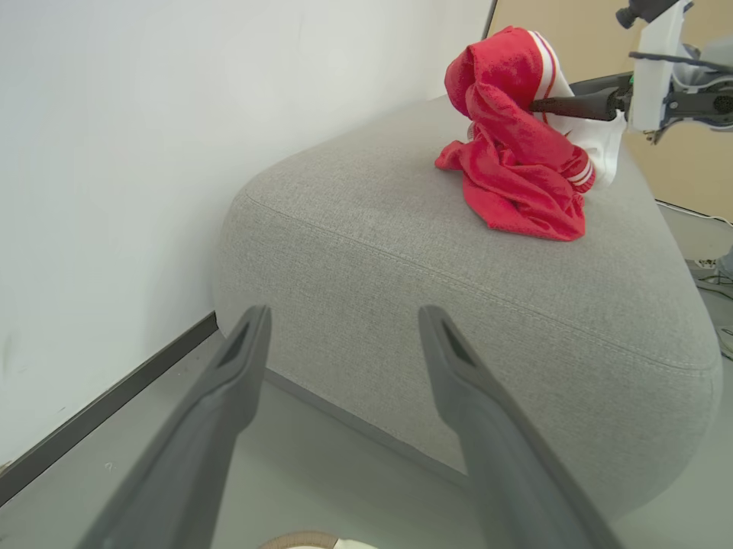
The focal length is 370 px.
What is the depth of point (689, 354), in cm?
29.1
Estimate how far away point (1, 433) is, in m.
0.384
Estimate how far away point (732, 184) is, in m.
1.380
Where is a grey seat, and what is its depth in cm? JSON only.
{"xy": [444, 251], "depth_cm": 34.7}
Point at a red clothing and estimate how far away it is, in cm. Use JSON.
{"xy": [513, 174], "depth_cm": 36.2}
